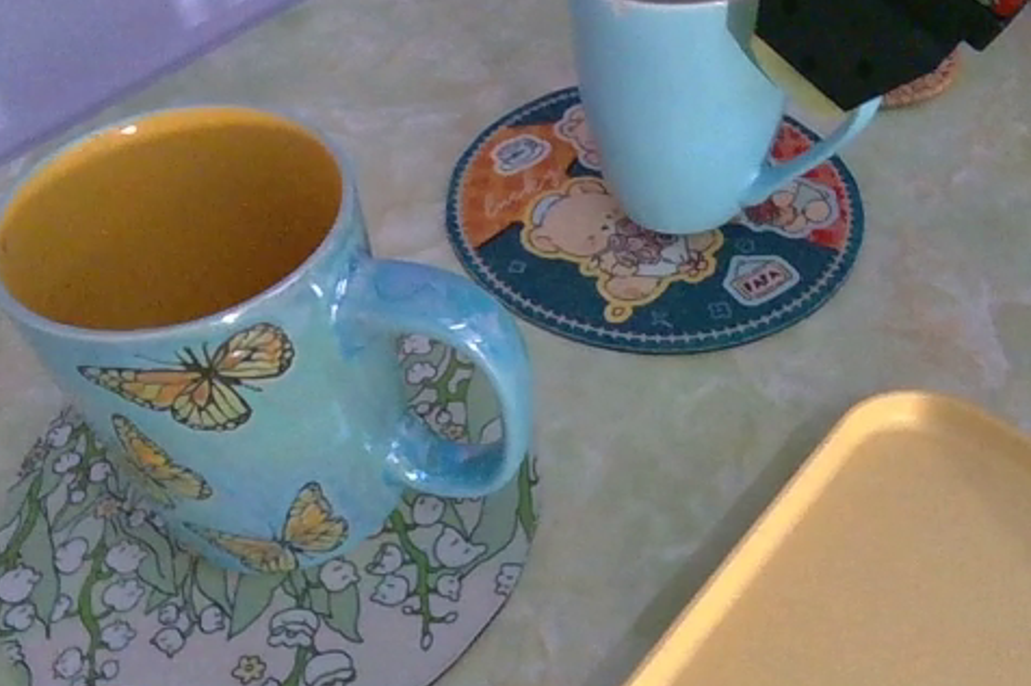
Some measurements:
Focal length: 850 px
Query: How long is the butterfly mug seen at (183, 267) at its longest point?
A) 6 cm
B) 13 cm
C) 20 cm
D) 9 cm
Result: B
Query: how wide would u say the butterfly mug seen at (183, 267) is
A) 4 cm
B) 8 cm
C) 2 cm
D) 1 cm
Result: B
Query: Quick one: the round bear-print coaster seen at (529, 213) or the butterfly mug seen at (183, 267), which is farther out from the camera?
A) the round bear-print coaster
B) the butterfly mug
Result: A
